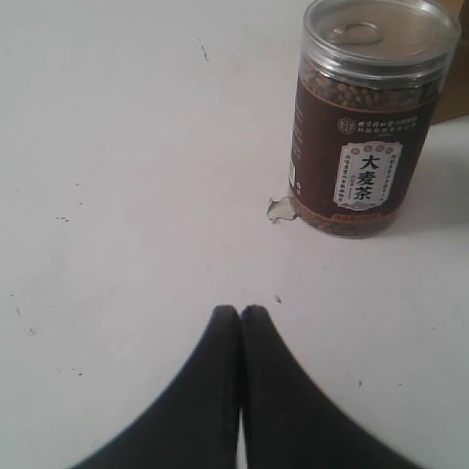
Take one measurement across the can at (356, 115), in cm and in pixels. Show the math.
Actual span: about 6.8 cm
Edge pixels: (295, 109), (429, 123)
Apparent span = sqrt((429 - 295)^2 + (123 - 109)^2) = 135 px
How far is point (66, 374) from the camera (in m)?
0.239
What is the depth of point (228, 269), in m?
0.284
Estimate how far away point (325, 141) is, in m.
0.251
